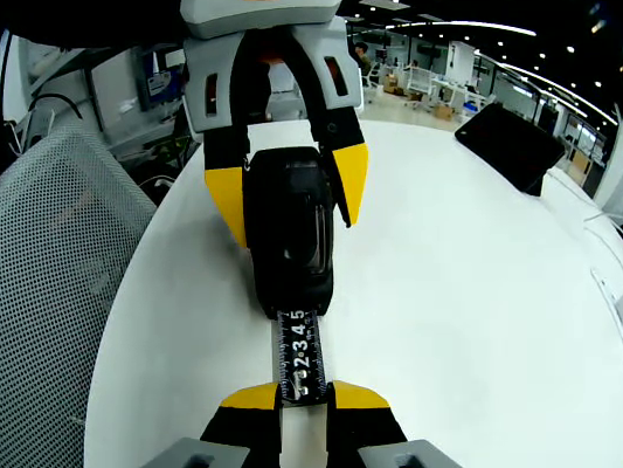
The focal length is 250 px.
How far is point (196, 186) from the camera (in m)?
0.29
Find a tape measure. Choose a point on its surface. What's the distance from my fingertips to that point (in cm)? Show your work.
Where the fingertips would meet: at (312, 373), depth ≈ 12.5 cm
Tape measure: at (298, 338), depth ≈ 13.2 cm
Forward = object depth − fingertip depth = 13.2 − 12.5 = 0.7 cm
Right of the fingertips ≈ -0.8 cm
Down from the fingertips ≈ -1.9 cm
Distance = √(forward² + right² + down²) = √(0.7² + (-0.8)² + (-1.9)²) = 2.2 cm
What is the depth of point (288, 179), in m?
0.12
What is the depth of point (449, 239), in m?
0.21
